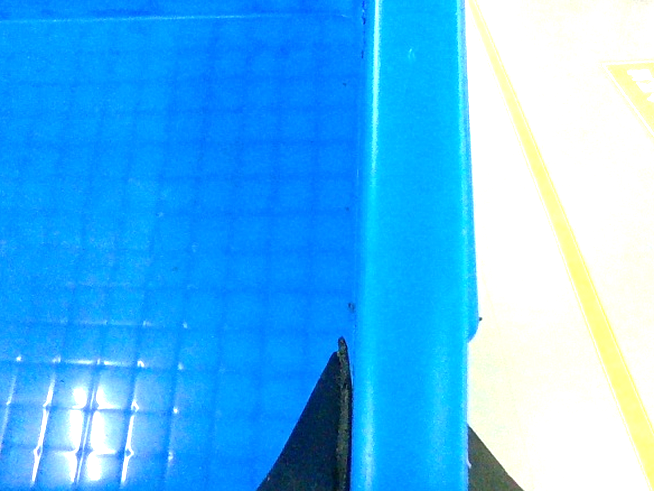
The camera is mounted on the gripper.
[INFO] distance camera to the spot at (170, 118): 26.2 centimeters
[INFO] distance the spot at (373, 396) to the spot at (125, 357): 19.2 centimeters
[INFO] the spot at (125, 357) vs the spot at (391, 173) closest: The spot at (391, 173)
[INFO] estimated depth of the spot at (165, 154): 25.7 centimeters
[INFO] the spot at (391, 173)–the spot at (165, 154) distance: 21.8 centimeters
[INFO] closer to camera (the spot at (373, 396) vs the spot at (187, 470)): The spot at (373, 396)
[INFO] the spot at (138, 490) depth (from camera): 20.6 centimeters
